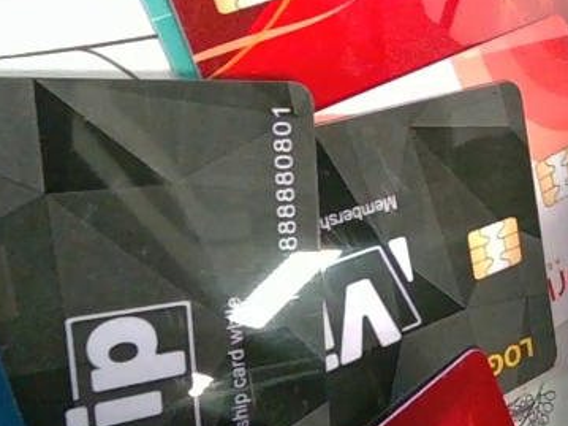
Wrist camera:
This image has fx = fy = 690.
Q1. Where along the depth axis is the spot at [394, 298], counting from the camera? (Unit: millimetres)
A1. 106 millimetres.

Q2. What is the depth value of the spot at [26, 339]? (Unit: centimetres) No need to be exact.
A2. 8 centimetres.

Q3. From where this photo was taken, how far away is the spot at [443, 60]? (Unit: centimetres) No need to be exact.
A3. 11 centimetres.

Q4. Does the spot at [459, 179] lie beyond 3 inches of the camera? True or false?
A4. True.

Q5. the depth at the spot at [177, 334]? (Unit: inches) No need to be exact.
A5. 4 inches.

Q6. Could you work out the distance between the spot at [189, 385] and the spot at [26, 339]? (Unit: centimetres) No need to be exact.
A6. 2 centimetres.

